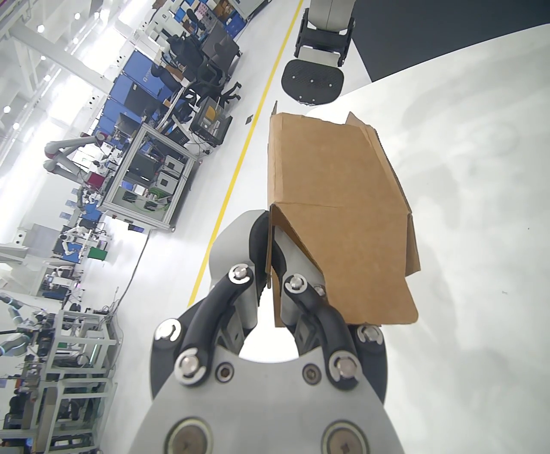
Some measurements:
Measured across, the box seen at (335, 193) comes to 8.0 cm.
